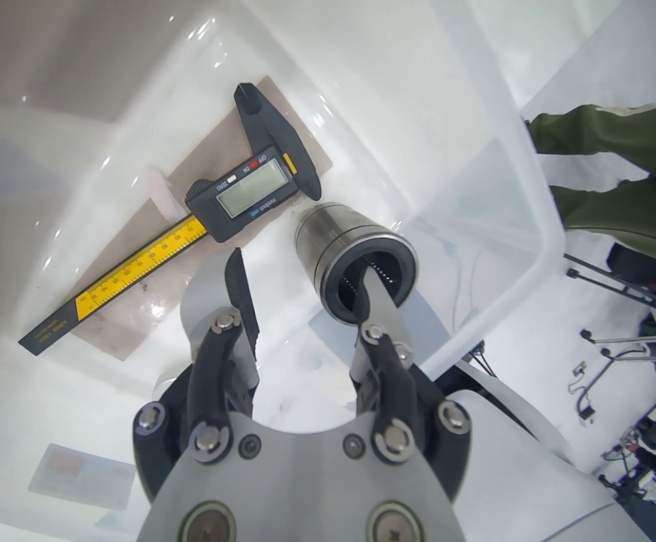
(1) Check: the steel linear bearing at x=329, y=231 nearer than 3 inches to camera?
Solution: no
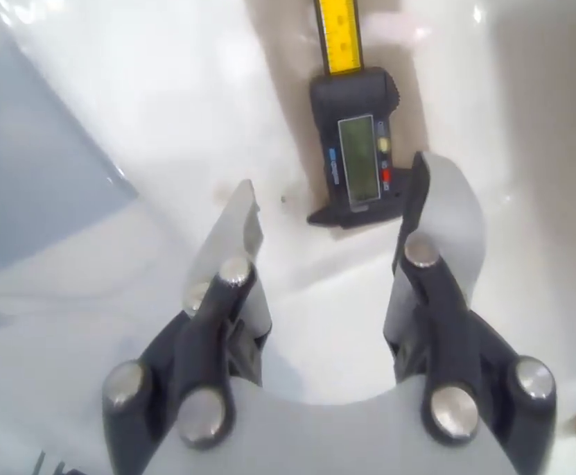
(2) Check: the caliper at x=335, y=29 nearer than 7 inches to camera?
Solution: yes
